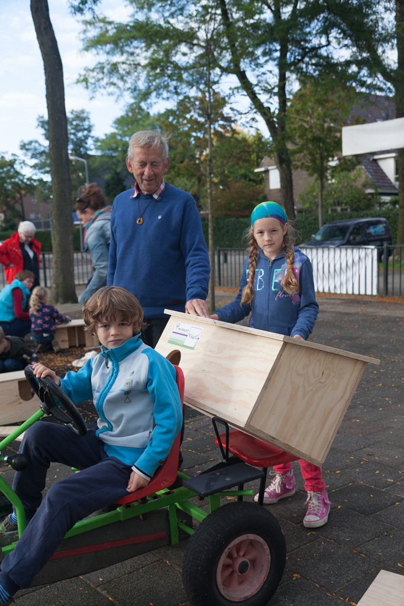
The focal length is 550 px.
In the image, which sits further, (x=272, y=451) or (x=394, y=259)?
(x=394, y=259)

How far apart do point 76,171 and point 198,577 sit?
76806 mm

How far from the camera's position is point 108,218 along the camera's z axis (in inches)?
230

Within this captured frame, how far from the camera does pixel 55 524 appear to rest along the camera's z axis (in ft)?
6.74

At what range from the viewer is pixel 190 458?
3977 mm

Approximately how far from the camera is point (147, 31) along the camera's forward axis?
966 centimetres

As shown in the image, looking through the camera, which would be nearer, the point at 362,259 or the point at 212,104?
the point at 212,104

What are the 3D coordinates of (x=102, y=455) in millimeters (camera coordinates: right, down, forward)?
(-455, 696, 2498)

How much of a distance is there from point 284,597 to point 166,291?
5.91 ft

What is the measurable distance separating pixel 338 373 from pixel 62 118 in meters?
11.8

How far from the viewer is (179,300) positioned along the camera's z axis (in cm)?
350

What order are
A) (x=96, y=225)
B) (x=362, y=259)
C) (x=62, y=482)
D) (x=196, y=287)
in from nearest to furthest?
(x=62, y=482) → (x=196, y=287) → (x=96, y=225) → (x=362, y=259)

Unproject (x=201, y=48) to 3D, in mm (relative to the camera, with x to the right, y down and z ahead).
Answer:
(-10, -4436, 9555)

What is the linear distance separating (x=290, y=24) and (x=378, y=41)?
2.20 m

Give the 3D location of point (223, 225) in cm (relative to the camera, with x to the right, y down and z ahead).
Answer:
(147, -519, 3684)

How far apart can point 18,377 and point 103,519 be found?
3183mm

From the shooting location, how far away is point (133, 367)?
95.8 inches

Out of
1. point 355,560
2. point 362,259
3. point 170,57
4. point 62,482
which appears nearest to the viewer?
point 62,482

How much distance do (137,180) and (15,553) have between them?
7.21 ft

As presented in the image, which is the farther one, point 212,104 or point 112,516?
point 212,104

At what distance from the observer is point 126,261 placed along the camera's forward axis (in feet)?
11.4

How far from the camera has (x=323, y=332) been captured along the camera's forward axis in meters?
8.97

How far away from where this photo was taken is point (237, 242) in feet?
115
